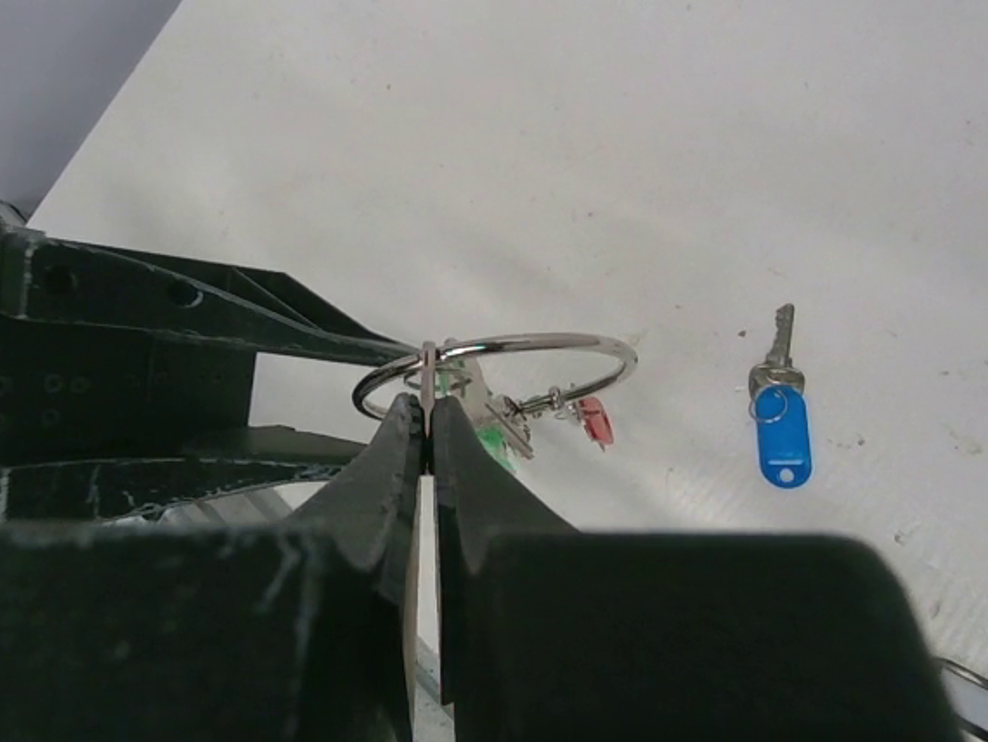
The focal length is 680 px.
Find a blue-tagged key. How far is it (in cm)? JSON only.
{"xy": [777, 406], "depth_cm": 32.4}
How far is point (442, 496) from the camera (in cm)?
9.1
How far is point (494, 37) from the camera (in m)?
0.470
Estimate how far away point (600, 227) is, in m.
0.395
